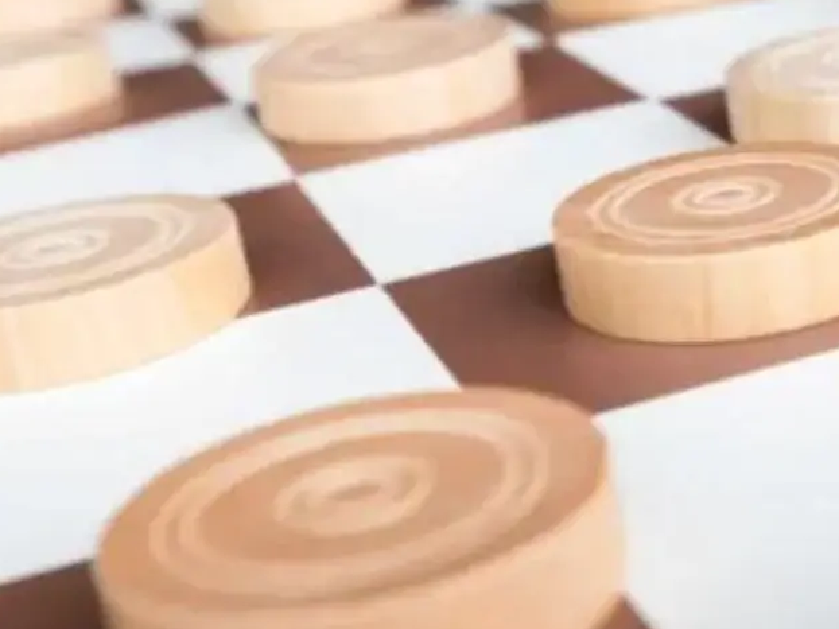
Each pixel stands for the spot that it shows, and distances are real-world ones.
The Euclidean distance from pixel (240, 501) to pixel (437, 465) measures 1 cm.
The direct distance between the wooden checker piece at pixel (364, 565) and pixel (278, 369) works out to 5 cm.
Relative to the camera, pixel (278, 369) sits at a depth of 20 cm.
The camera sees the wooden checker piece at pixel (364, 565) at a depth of 15 cm.
